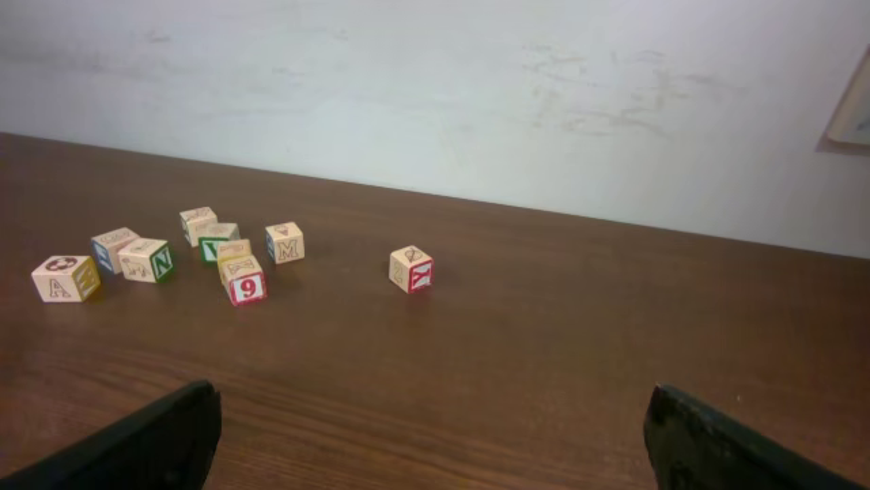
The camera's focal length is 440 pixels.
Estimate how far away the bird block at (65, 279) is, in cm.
38.1
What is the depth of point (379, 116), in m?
0.610
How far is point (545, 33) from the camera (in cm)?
52.2
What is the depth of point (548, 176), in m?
0.602
